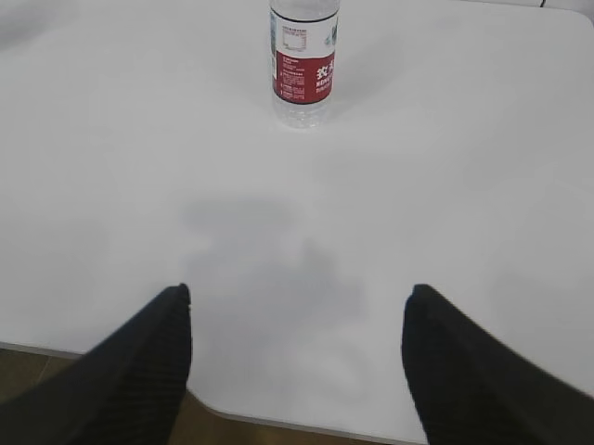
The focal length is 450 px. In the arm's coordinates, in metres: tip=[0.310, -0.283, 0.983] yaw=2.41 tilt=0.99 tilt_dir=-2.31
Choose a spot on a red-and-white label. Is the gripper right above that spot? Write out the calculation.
Red-and-white label: at (303, 45)
Going straight down, the gripper lands at: (282, 420)
Gap right in the picture ≈ 0.016 m
Gap up in the picture ≈ 0.298 m
Picture right, in the arm's axes = (cos(yaw), sin(yaw)) = (cos(2.41), sin(2.41)) = (-0.744, 0.668)
Picture up, in the arm's axes = (-sin(yaw), cos(yaw)) = (-0.668, -0.744)
Move = gap right × picture right + gap up × picture up = 0.016 × (-0.744, 0.668) + 0.298 × (-0.668, -0.744) = (-0.211, -0.211) m
Target = tip + move = (0.310, -0.283) + (-0.211, -0.211) = (0.099, -0.494) m
Distance to move = √((-0.211)² + (-0.211)²) = 0.298 m
Lined up (within 0.02 m)? 0.298 ≥ 0.02, so no
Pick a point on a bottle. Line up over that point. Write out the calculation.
Bottle: at (303, 25)
Going straight down, the gripper lands at: (282, 420)
Gap right in the picture ≈ 0.015 m
Gap up in the picture ≈ 0.300 m
Picture right, in the arm's axes = (cos(yaw), sin(yaw)) = (cos(2.41), sin(2.41)) = (-0.744, 0.668)
Picture up, in the arm's axes = (-sin(yaw), cos(yaw)) = (-0.668, -0.744)
Move = gap right × picture right + gap up × picture up = 0.015 × (-0.744, 0.668) + 0.300 × (-0.668, -0.744) = (-0.212, -0.213) m
Target = tip + move = (0.310, -0.283) + (-0.212, -0.213) = (0.098, -0.496) m
Distance to move = √((-0.212)² + (-0.213)²) = 0.301 m
Lined up already (within 0.02 m)? 0.301 ≥ 0.02, so no
